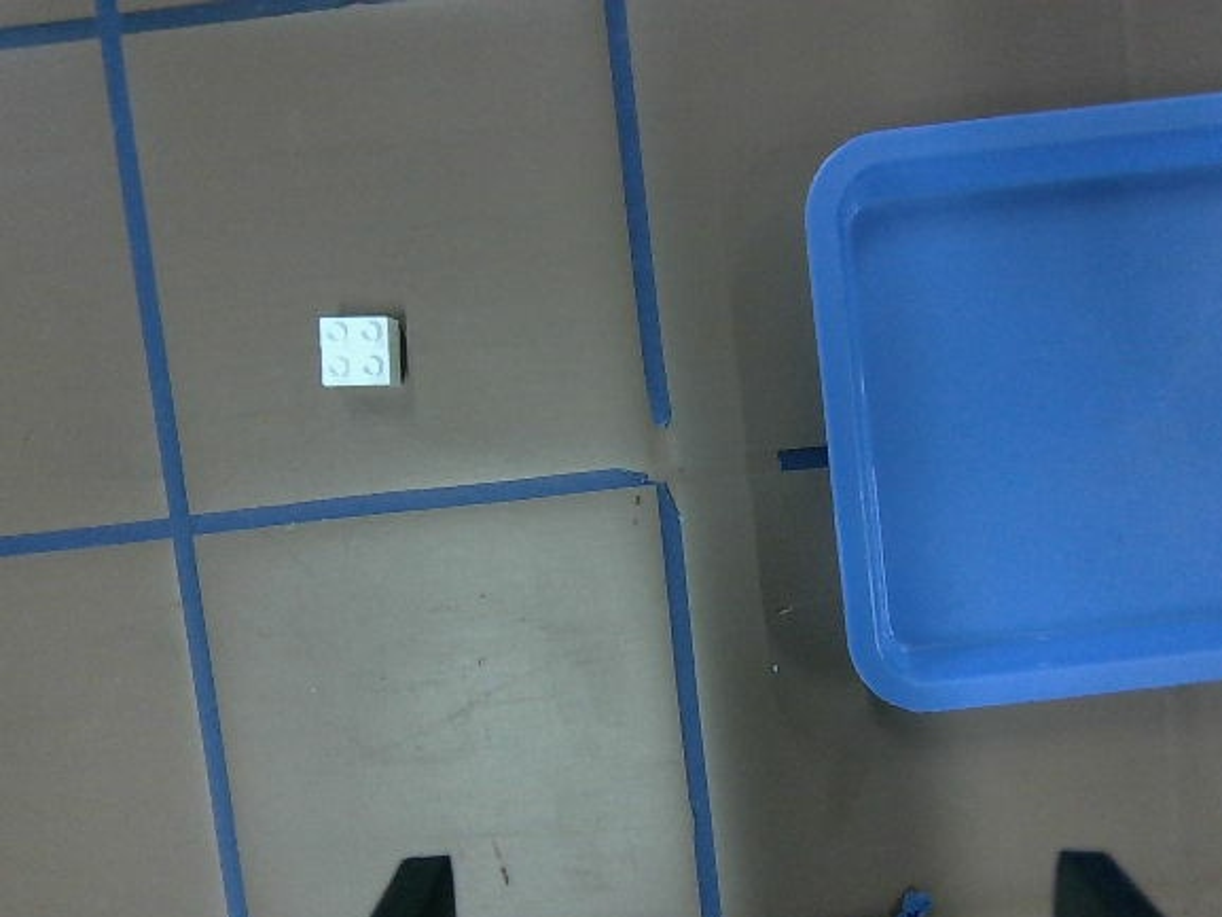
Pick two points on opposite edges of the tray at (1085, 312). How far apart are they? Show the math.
True size ≈ 26.5 cm
Opposite edges: (1075, 110), (1133, 688)
Size in pixels = √((1133 − 1075)² + (688 − 110)²) = 581 px
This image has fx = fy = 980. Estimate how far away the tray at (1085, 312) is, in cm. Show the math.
Depth = focal length × true size / size in pixels = 980 × 26.5 / 581 = 44.7 cm
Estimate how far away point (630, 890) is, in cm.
50.4
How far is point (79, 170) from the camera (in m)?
0.475
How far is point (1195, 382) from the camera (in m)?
0.475
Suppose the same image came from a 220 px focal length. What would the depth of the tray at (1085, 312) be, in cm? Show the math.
Depth = focal length × true size / size in pixels = 220 × 26.5 / 581 = 10.0 cm
